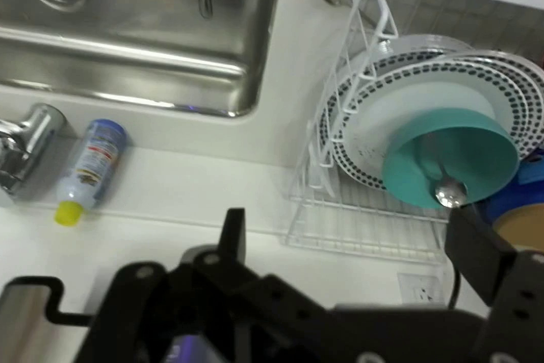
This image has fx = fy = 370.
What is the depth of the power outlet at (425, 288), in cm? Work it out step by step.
Real size ≈ 7.7 cm
Edges: (400, 288), (442, 289)
Size in pixels = √((442 − 400)² + (289 − 288)²) = 42 px
Depth = focal length × real size / size in pixels = 370 × 7.7 / 42 = 67.8 cm
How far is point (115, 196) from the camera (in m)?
0.642
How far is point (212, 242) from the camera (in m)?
0.625
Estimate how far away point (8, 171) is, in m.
0.574
